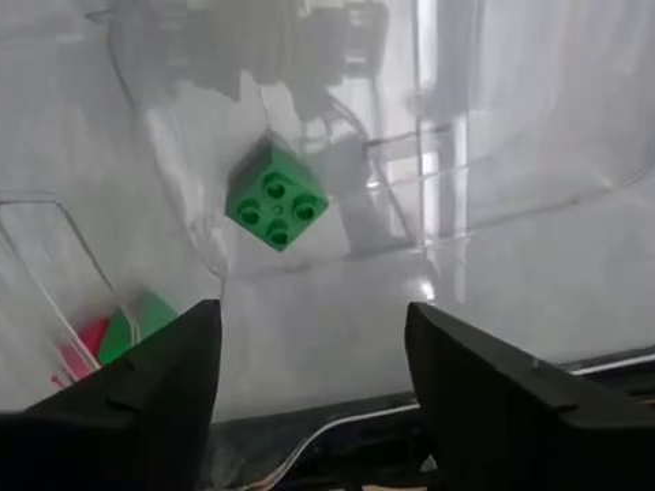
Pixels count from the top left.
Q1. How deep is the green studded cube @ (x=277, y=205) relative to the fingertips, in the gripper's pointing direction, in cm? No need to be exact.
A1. 9

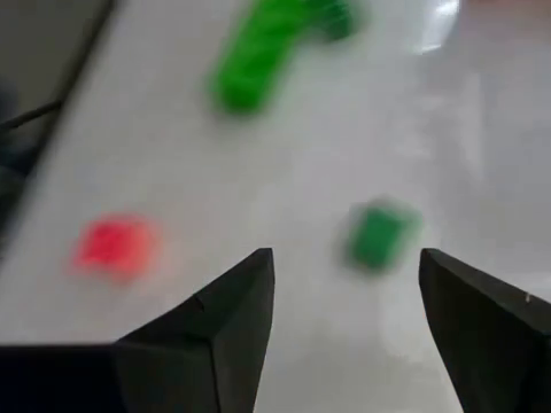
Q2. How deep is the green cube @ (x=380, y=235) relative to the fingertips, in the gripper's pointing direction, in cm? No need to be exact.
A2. 9

